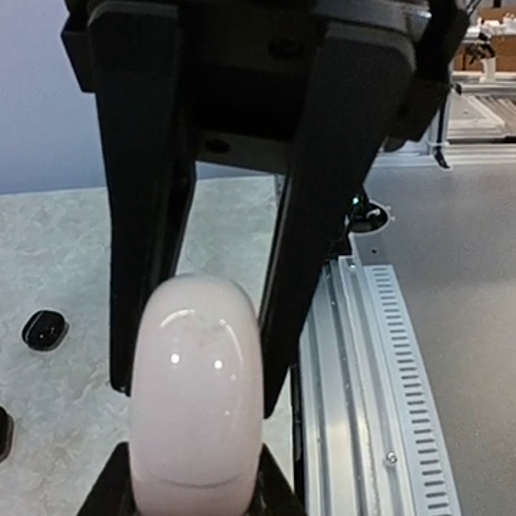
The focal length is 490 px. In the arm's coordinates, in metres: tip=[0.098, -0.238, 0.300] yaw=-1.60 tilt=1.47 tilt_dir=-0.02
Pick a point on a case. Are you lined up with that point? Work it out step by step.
Case: at (197, 397)
Going straight down, the gripper lands at: (191, 464)
Error right in the image ≈ 0.005 m
Error up in the image ≈ -0.009 m, after correcting for the viewing angle (in raw pixels, the point is above the landing spot)
Image right, in the arm's axes = (cos(yaw), sin(yaw)) = (cos(-1.60), sin(-1.60)) = (-0.029, -1.000)
Image up, in the arm's axes = (-sin(yaw), cos(yaw)) = (1.000, -0.029)
Move = error right × image right + error up × image up = 0.005 × (-0.029, -1.000) + (-0.009) × (1.000, -0.029) = (-0.009, -0.005) m
New position = tip + move = (0.098, -0.238) + (-0.009, -0.005) = (0.089, -0.243) m
Length of the move = √((-0.009)² + (-0.005)²) = 0.010 m
Lined up (within 0.02 m)? 0.010 < 0.02, so yes
